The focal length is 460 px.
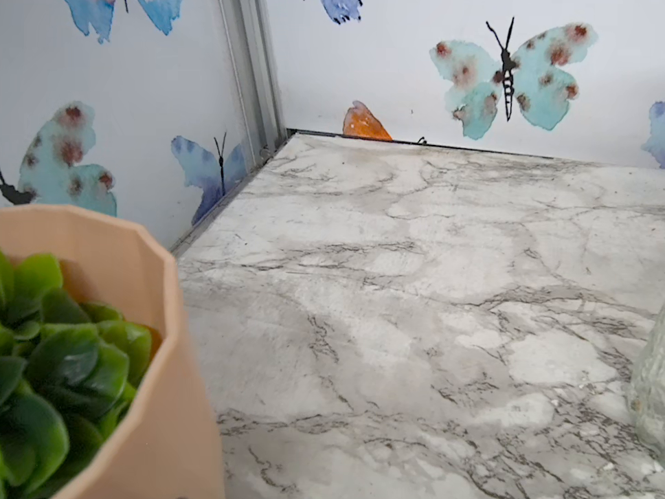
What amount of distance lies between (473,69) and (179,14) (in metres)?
0.269

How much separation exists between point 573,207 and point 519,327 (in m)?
0.150

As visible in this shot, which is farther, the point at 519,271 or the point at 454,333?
the point at 519,271

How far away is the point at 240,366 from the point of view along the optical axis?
273mm

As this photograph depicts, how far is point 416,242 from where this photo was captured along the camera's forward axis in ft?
1.140

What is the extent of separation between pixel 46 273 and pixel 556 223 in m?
0.327

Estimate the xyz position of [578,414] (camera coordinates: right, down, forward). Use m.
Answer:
(0.128, 0.080, 0.218)

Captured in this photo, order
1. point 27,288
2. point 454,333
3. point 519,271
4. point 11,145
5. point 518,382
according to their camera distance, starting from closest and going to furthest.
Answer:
1. point 27,288
2. point 518,382
3. point 454,333
4. point 519,271
5. point 11,145

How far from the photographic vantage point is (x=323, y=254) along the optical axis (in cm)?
34.7

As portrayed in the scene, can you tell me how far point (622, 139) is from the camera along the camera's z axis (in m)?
0.422

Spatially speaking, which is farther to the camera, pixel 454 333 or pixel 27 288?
pixel 454 333

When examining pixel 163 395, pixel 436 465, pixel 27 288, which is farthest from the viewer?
pixel 436 465

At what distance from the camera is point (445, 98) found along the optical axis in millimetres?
468

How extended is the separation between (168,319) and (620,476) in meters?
0.203

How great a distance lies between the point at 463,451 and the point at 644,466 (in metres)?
0.085

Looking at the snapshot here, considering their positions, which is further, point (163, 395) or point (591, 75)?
point (591, 75)

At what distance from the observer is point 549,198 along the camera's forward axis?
375 mm

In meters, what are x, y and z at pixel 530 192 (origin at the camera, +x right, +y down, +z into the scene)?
(0.176, -0.047, 0.386)

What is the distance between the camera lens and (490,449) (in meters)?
0.212

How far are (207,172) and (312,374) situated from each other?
0.925ft

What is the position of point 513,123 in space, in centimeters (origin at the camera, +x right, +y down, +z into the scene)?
(18.7, -12.0, 45.3)

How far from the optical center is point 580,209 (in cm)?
35.9

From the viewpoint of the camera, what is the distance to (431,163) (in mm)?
443
